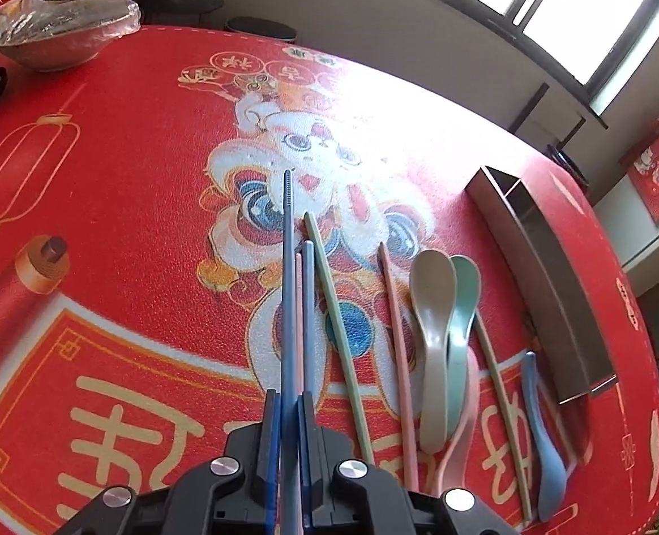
Say the depth of the point at (439,394).
(A) 0.10 m
(B) 0.20 m
(B) 0.20 m
what is distance of the point at (317,402) to the camera
(A) 0.12 m
(B) 0.19 m
(B) 0.19 m
Compute the depth of the point at (466,322) in camera coordinates.
(A) 0.25 m
(B) 0.37 m
(C) 0.56 m
(D) 0.85 m
(A) 0.25 m
Using depth, how far is the point at (7,464) from the point at (277,418)?
(A) 0.15 m
(B) 0.23 m
(C) 0.10 m
(D) 0.35 m
(A) 0.15 m
Along the camera's depth axis, how much farther is the point at (338,46) than the point at (277,418)?
(A) 0.51 m
(B) 1.01 m
(C) 1.42 m
(D) 0.72 m
(B) 1.01 m
Which sits in front relative to the camera, the point at (7,464) or the point at (50,220)?
(A) the point at (7,464)
(B) the point at (50,220)
(A) the point at (7,464)
If you measured straight from the point at (439,394) to the point at (338,46) with a ruler, what would you get?
(A) 1.28 m
(B) 5.64 m
(C) 2.69 m
(A) 1.28 m
